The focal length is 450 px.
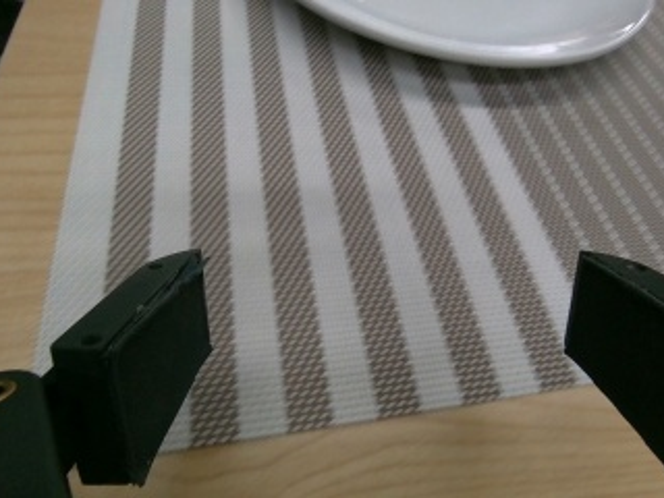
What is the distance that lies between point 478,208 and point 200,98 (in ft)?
0.351

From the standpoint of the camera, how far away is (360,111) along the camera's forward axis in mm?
170

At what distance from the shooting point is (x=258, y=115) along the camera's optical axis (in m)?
0.165

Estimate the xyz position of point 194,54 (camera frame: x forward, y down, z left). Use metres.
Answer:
(0.179, -0.076, 0.054)

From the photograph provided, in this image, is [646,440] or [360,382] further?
[360,382]

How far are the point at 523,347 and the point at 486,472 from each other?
0.036 metres

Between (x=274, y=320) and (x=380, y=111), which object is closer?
(x=274, y=320)

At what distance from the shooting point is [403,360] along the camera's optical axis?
120 millimetres

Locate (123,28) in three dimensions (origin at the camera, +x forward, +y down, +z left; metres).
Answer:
(0.184, -0.089, 0.084)

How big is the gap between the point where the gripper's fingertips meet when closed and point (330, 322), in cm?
2.2

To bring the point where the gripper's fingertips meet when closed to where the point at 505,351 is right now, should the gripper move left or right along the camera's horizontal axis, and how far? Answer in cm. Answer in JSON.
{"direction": "right", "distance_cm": 3.5}

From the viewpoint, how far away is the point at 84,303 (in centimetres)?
12.2

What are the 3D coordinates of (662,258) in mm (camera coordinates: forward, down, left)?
(145, 3, -111)

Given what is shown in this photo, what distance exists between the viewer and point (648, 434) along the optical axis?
7.0 centimetres

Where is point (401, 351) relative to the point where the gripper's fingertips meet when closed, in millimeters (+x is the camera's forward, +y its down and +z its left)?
(9, 20, -5)

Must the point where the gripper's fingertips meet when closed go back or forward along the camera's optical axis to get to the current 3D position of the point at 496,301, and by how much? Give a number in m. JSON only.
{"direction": "forward", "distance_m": 0.019}

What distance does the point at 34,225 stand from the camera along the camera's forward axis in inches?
5.27

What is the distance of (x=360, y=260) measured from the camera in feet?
0.446

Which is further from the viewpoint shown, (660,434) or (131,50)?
(131,50)

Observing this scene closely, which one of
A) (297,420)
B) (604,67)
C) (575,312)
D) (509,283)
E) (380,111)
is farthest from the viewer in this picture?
(604,67)

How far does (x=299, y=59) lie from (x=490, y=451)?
15.6 centimetres

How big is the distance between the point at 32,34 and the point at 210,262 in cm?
12.8

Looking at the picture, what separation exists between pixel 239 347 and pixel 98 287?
4.3cm

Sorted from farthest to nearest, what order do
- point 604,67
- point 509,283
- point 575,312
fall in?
point 604,67
point 509,283
point 575,312

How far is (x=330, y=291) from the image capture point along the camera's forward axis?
13.0 centimetres

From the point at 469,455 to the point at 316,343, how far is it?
47 mm

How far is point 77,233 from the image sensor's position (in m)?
0.133
